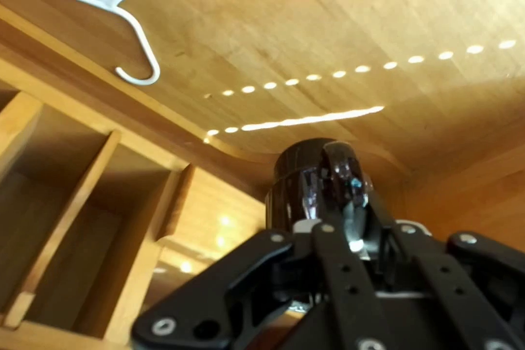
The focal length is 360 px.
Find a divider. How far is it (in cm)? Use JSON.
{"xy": [84, 187], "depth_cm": 29.0}
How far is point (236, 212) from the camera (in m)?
0.36
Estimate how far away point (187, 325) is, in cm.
8.3
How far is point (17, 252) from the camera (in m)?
0.36
